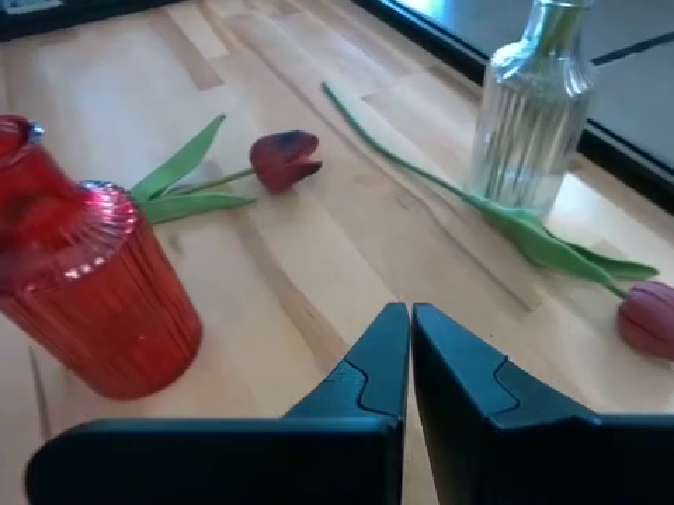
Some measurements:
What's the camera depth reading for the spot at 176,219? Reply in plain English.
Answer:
The spot at 176,219 is at a depth of 30.0 centimetres.
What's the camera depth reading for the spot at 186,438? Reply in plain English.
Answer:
The spot at 186,438 is at a depth of 3.5 centimetres.
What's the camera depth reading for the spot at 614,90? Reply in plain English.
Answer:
The spot at 614,90 is at a depth of 185.4 centimetres.
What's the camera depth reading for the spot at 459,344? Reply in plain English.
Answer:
The spot at 459,344 is at a depth of 7.9 centimetres.
